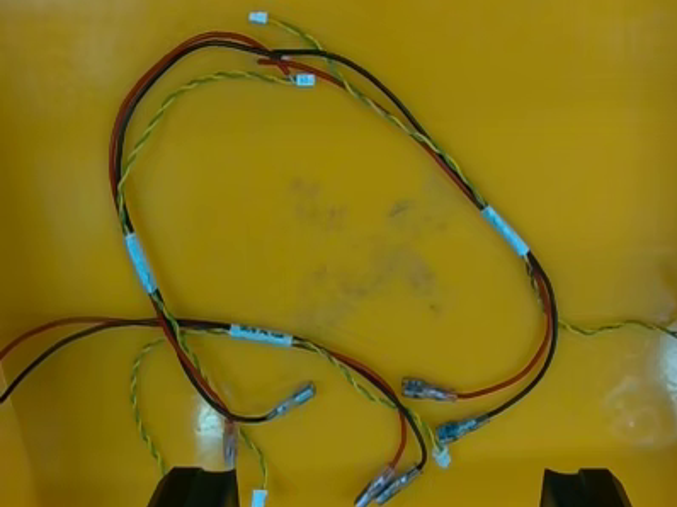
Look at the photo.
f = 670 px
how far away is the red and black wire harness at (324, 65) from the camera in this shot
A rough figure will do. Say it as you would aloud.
Twenty-three centimetres.

